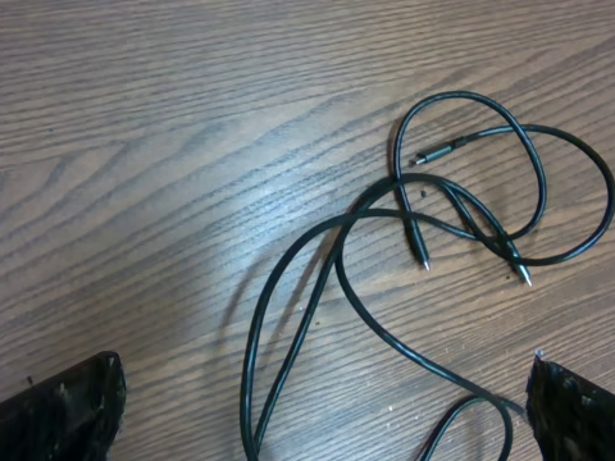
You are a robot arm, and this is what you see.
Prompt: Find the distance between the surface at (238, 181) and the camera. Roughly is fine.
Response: approx. 26 centimeters

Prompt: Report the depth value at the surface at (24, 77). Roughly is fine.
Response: approx. 24 centimeters

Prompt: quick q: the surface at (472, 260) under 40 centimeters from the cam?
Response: yes

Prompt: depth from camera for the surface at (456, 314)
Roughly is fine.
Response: approx. 28 centimeters

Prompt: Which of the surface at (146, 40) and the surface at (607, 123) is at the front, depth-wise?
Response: the surface at (146, 40)

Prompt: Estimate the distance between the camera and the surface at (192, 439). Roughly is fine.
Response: approx. 24 centimeters

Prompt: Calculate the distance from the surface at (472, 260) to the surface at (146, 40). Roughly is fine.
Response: approx. 25 centimeters

